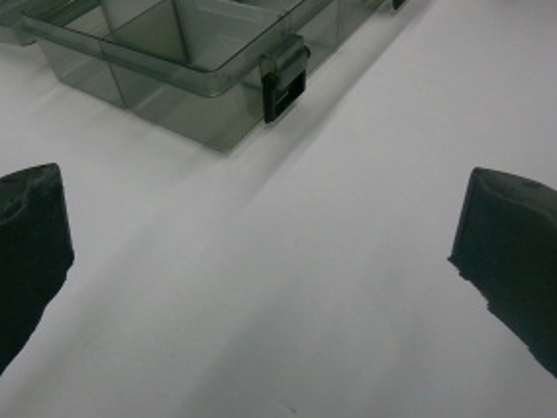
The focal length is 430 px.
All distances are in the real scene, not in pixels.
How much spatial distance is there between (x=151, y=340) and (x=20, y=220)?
0.072 m

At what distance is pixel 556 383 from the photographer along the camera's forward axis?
0.123m

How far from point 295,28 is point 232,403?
0.475 feet

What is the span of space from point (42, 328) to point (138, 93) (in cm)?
10.7

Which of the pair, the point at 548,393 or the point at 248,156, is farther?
the point at 248,156

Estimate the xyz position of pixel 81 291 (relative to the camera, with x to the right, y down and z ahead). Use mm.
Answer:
(-70, 29, 144)

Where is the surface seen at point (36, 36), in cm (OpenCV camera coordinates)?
(-12.2, -8.7, 20.0)

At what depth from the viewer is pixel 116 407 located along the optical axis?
11.9cm

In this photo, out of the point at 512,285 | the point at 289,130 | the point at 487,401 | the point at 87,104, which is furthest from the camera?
the point at 87,104

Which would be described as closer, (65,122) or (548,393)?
(548,393)

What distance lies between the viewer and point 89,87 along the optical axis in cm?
21.2

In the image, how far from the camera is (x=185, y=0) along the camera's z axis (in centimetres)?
19.6

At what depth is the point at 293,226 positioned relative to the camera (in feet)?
0.523

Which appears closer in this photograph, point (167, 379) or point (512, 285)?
point (512, 285)

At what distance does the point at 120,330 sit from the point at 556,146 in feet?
0.587

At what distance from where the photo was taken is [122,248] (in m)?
0.156

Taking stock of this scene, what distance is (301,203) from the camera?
0.546ft

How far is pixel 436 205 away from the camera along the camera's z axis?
16.4cm

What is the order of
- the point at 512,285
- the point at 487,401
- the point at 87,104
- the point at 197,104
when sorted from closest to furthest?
the point at 512,285 → the point at 487,401 → the point at 197,104 → the point at 87,104

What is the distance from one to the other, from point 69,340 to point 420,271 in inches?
4.62

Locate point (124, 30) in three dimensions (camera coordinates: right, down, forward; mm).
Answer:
(-69, -80, 182)

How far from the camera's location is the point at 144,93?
0.603 ft

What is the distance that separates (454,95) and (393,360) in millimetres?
132
